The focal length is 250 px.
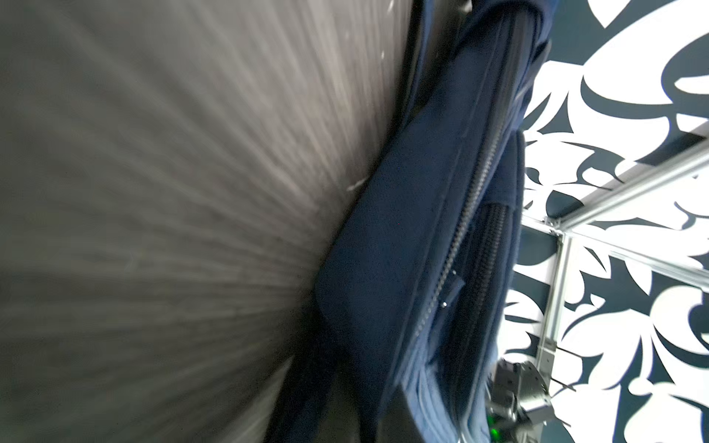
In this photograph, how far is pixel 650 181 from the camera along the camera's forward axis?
0.470m

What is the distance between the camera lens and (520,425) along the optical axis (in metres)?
0.359

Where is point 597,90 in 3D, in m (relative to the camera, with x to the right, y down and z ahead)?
(0.384, -0.186, 0.402)

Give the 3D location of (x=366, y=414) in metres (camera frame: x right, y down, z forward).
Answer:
(0.001, 0.049, 0.065)

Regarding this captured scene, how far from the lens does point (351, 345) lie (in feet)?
0.241

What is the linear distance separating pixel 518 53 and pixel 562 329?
34.36 inches

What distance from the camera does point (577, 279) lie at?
72.6 cm

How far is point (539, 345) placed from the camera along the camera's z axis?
69.3 centimetres

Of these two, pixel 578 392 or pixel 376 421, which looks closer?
pixel 376 421

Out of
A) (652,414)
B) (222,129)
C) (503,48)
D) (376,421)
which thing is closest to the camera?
(222,129)

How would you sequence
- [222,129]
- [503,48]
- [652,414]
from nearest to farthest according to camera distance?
[222,129], [503,48], [652,414]

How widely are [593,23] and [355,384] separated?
501mm

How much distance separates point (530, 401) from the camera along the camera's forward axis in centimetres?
37.0

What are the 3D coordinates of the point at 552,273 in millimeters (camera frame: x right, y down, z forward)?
(576, 171, 747)

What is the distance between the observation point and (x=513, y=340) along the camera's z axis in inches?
28.04

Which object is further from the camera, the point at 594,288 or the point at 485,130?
the point at 594,288

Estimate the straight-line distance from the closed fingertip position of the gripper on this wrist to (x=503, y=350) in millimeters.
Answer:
802

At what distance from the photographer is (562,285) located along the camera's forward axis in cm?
72.0

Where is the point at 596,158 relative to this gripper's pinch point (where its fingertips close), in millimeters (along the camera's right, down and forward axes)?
(484, -155, 414)

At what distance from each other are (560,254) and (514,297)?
18.6 cm

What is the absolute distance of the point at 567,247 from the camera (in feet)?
2.441

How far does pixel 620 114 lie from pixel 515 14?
0.512 meters

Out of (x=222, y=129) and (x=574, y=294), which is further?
(x=574, y=294)

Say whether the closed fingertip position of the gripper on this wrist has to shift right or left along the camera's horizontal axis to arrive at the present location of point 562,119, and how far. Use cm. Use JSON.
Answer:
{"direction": "right", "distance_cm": 38.0}

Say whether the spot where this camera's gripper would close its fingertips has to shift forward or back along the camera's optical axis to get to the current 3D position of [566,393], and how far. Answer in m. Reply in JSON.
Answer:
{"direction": "forward", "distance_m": 0.556}

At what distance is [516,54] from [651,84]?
48.5 centimetres

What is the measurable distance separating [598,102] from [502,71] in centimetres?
49.9
